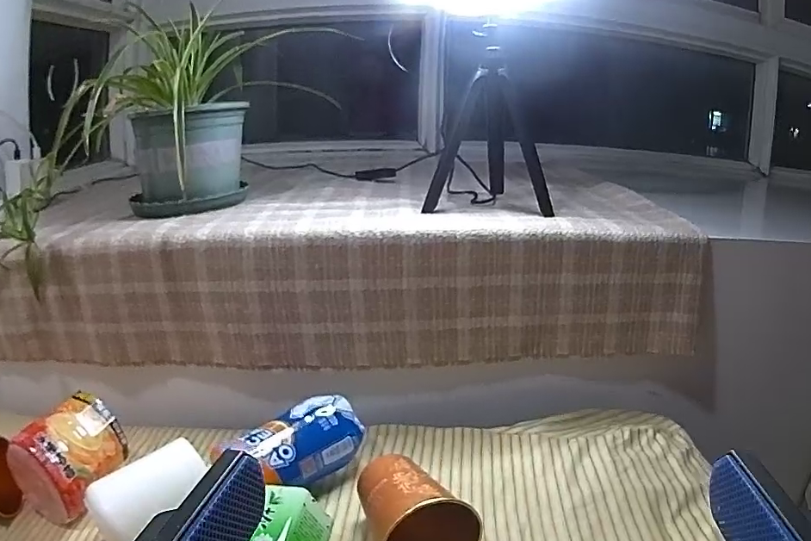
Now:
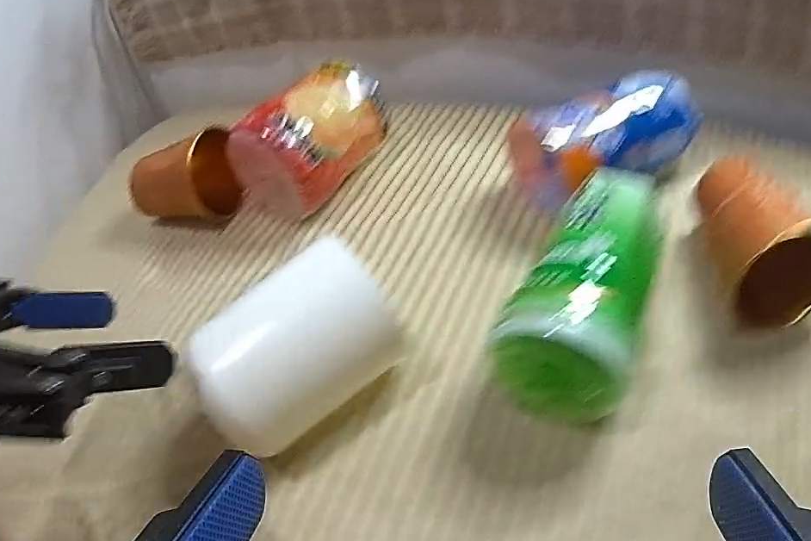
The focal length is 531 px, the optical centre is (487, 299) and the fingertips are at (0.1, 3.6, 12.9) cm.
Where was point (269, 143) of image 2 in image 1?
[37, 458]
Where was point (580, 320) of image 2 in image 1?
out of view
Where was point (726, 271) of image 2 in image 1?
out of view
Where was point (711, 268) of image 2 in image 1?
out of view
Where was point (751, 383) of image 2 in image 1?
out of view
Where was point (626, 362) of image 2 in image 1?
out of view
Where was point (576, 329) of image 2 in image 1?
out of view
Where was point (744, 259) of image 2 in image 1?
[383, 539]
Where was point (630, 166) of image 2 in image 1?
[304, 473]
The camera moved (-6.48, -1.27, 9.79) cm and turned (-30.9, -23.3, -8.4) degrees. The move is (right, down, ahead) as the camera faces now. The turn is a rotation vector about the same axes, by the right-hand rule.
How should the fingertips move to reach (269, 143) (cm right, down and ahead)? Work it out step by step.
Same point in image 1: (37, 458)
Lens distortion: too large to triangulate
Depth ≈ 30.2 cm
Right of the camera ≈ -13.7 cm
Down from the camera ≈ -9.8 cm
Offset = (right, down, depth) − fingertips = (-13.7, -9.8, 30.2) − (0.1, 3.6, 12.9) = (-13.8, -13.4, 17.3) cm
Is that point where the fingertips would close? no
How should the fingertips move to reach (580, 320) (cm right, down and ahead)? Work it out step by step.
Same point in image 1: out of view, so can't triangulate
Depth ≈ 20.9 cm
Right of the camera = (x − centre x) × depth ÷ focal length = (580 − 487) × 20.9 ÷ 531 = 3.7 cm
Down from the camera = (y − centre y) × depth ÷ focal length = (320 − 299) × 20.9 ÷ 531 = 0.8 cm
Offset = (right, down, depth) − fingertips = (3.7, 0.8, 20.9) − (0.1, 3.6, 12.9) = (3.6, -2.8, 8.0) cm
Is that point where the fingertips would close? no
